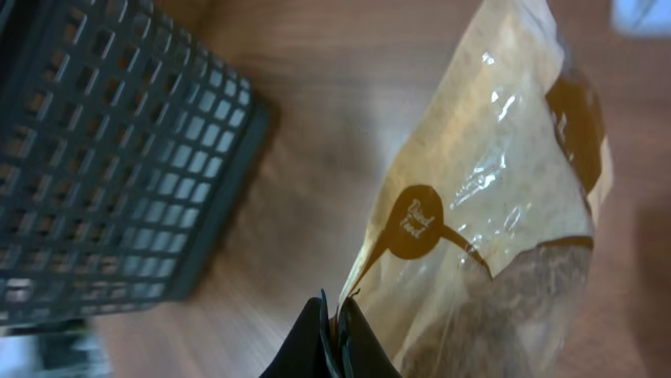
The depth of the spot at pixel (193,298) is 46.6 centimetres.
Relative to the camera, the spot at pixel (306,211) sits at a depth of 37.9 centimetres.
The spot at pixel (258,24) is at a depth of 58.0 centimetres.
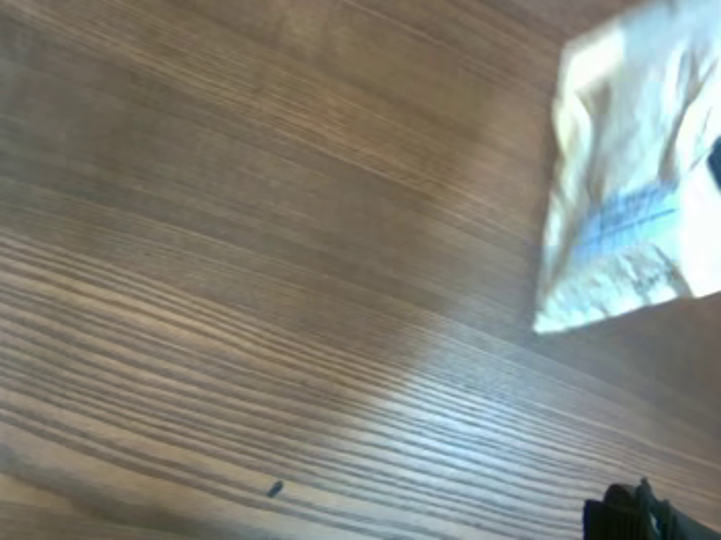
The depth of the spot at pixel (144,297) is 39.9 centimetres.
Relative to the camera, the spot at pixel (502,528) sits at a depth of 52.3 centimetres.
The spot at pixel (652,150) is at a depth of 39.2 centimetres.
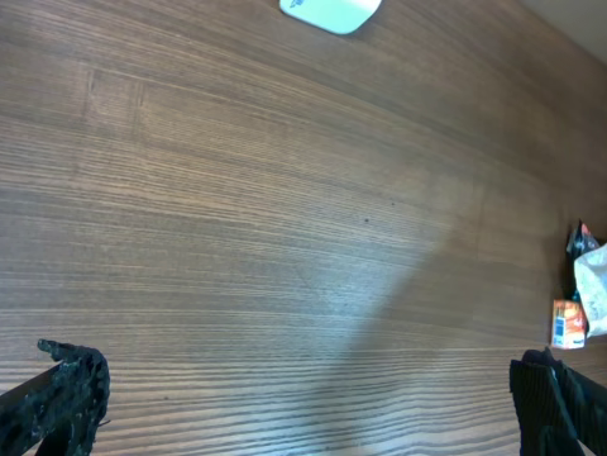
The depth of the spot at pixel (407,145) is 48.2 centimetres.
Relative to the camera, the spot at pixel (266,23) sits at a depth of 39.1 centimetres.
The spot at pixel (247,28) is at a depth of 38.1 centimetres.
